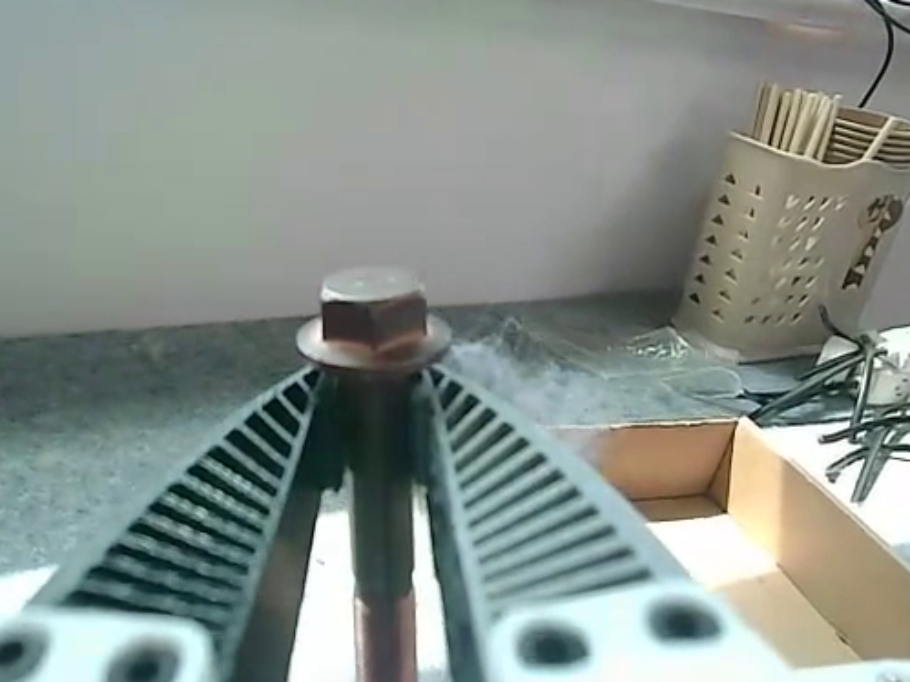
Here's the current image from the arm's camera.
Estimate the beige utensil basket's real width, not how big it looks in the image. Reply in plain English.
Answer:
Looks like 0.149 meters.
